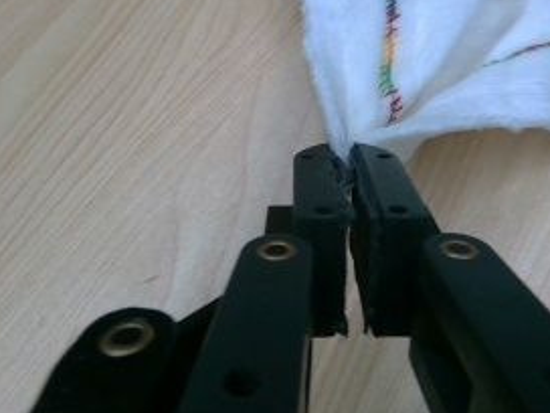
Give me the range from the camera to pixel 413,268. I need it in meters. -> Relative to the camera, pixel 413,268 sits at a depth of 0.082 metres.
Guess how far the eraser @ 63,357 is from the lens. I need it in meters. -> I can't find the eraser in this picture.
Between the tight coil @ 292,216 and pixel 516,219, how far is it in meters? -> There isn't a tight coil in this view.
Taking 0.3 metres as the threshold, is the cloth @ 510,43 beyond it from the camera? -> No
